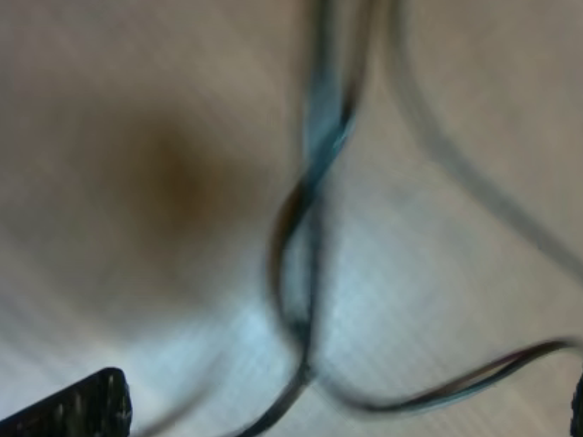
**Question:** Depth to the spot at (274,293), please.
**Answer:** 179 mm

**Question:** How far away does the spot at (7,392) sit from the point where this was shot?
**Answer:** 155 mm

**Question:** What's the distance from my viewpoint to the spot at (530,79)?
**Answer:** 208 mm

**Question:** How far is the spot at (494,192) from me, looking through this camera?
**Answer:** 208 mm

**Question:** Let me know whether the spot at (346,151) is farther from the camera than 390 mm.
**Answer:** No

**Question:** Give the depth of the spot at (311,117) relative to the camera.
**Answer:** 176 mm

